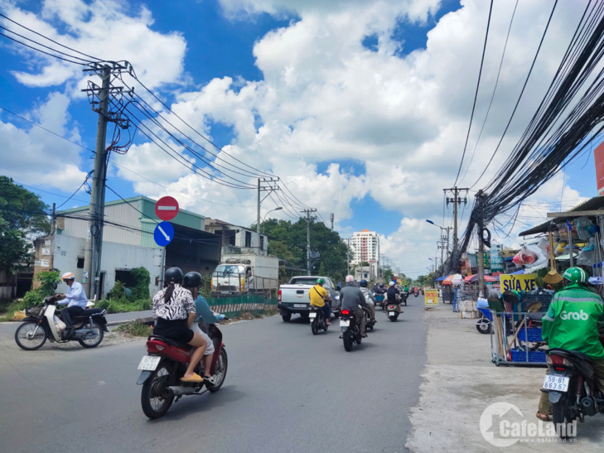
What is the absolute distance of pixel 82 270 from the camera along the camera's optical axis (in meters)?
23.0

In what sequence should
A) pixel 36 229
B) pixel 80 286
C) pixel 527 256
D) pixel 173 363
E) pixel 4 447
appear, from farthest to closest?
pixel 36 229 → pixel 527 256 → pixel 80 286 → pixel 173 363 → pixel 4 447

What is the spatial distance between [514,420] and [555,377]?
85 centimetres

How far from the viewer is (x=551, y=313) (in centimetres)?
484

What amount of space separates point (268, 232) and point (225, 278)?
1959 inches

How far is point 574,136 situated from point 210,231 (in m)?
41.6

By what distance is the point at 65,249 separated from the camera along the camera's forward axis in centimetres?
2177

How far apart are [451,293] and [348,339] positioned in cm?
3143

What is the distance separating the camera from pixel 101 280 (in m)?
24.1

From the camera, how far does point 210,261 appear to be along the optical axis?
45034 millimetres

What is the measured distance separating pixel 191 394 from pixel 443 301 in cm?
3866

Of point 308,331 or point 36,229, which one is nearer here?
point 308,331

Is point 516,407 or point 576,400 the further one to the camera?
point 516,407

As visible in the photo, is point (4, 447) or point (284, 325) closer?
point (4, 447)

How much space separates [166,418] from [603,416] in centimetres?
483

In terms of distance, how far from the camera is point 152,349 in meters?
4.83

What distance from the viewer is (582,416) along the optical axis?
4699mm

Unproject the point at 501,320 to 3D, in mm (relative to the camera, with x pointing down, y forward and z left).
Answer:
(1692, 8117, -3572)

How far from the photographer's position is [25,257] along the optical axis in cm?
2289

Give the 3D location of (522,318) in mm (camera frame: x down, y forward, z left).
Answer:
(1613, 7951, -3861)

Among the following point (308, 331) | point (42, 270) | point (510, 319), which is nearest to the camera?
point (510, 319)

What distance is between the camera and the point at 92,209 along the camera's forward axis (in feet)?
60.7

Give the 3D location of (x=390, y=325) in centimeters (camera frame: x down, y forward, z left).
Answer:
(369, 1679, -328)
